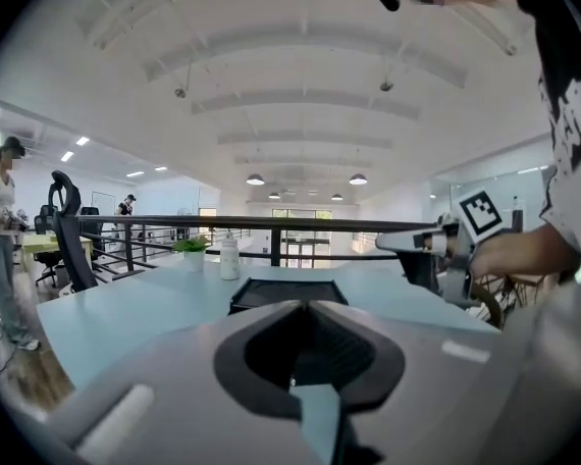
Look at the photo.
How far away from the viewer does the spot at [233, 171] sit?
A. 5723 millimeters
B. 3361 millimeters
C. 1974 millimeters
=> A
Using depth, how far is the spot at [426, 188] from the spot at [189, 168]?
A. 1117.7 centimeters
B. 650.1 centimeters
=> B
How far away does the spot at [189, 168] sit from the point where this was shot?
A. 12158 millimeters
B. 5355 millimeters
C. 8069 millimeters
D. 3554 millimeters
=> D
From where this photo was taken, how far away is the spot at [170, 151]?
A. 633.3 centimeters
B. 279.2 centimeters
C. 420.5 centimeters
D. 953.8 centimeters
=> B
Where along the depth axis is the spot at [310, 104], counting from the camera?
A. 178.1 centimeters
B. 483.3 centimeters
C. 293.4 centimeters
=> C
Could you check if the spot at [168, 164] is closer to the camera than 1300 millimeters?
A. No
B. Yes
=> A
